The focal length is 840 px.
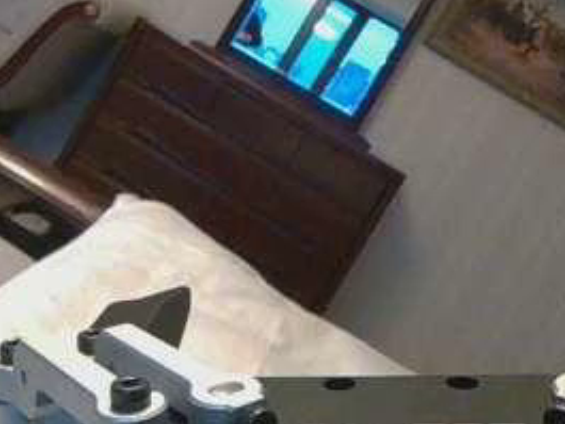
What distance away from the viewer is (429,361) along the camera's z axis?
3651 mm

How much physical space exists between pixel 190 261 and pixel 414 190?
2.251m

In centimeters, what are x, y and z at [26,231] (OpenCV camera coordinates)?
(-88.6, 6.1, 303.0)

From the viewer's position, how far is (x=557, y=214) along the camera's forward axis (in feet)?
11.717

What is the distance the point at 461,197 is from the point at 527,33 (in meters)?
0.756

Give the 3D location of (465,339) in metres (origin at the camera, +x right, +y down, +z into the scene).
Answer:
(0.794, 0.547, 3.665)

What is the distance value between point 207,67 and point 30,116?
0.891 meters

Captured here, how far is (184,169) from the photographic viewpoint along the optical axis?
3.144 m

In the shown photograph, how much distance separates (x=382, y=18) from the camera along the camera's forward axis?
3482mm

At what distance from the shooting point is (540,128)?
3.528 metres

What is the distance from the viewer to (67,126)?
354.1cm

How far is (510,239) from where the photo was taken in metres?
3.598

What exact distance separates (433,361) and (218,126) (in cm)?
140.3

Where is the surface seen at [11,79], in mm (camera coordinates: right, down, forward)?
(-925, -456, 2921)

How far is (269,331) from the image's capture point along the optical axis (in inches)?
53.53

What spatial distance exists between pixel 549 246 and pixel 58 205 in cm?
247.5

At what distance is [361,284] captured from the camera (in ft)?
12.011

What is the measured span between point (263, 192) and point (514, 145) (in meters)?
1.158
